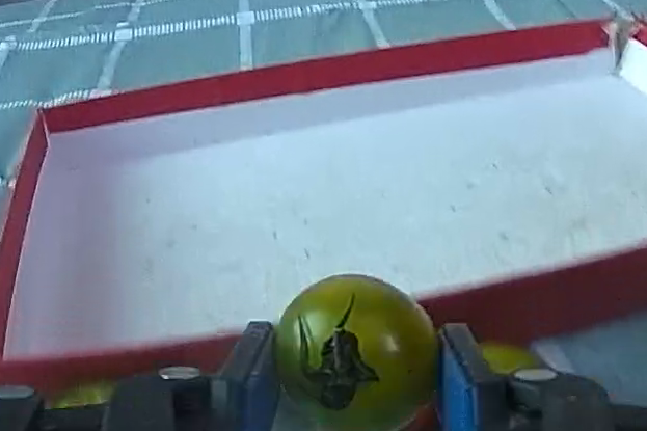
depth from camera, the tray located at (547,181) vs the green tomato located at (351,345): farther
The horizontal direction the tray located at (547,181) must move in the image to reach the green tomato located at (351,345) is left.
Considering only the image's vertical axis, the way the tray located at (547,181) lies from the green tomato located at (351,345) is up.
